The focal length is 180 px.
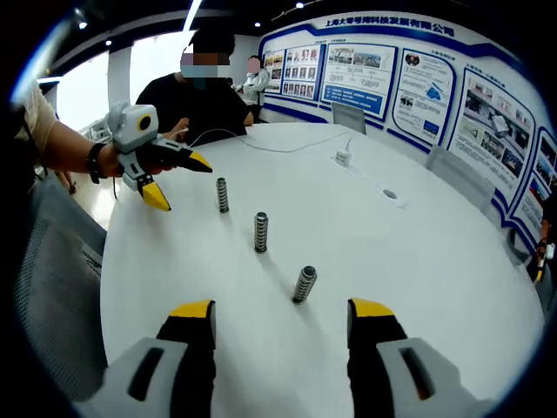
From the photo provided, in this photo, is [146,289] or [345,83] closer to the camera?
[146,289]

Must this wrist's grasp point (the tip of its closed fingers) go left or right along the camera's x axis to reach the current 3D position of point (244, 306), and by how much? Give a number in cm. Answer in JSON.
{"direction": "left", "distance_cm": 4.3}

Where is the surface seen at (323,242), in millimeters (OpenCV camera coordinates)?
(59, 40, 258)

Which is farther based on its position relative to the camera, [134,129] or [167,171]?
[167,171]

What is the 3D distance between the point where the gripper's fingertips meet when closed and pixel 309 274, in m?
0.034

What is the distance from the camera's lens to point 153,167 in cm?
25.8

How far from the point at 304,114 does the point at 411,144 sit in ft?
6.304

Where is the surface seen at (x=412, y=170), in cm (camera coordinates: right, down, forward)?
(55.0, -18.8, 61.5)

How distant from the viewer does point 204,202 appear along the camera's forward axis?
30.2 cm

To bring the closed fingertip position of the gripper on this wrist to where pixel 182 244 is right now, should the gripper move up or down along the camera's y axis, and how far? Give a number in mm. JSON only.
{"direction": "up", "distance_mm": 21}

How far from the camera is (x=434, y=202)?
0.418 metres

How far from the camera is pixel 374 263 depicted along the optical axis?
234 millimetres

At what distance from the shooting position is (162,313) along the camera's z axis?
146 mm

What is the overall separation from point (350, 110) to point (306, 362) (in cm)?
177.0

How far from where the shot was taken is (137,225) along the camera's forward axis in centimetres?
23.7

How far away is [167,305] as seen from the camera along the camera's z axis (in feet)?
0.512

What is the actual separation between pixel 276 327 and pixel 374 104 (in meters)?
2.444

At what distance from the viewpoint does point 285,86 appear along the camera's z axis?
9.695 feet

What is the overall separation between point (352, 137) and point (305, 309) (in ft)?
2.938

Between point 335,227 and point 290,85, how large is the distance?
355.2 cm

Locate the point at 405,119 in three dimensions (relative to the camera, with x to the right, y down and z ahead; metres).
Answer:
(1.370, -1.062, 1.507)

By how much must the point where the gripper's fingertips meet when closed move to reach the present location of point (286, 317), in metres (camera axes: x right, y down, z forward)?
(0.001, 0.044, 0.044)

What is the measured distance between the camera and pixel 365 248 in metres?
0.255

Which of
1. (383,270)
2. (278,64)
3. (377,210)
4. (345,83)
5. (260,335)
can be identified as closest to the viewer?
(260,335)

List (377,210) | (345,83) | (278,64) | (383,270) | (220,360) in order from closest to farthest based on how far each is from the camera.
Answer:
(220,360) < (383,270) < (377,210) < (345,83) < (278,64)

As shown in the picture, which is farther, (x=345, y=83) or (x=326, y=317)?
(x=345, y=83)

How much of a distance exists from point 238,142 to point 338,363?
619 mm
